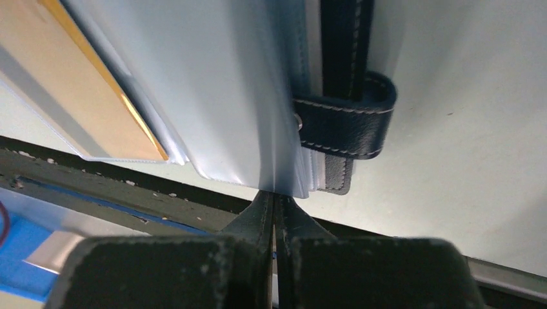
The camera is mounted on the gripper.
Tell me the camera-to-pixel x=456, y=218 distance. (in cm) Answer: About 12.4 centimetres.
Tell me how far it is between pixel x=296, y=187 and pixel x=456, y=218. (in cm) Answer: About 7.5 centimetres.
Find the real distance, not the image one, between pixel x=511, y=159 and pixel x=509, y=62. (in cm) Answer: About 3.8 centimetres.
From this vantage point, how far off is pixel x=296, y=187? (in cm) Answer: About 11.6 centimetres.
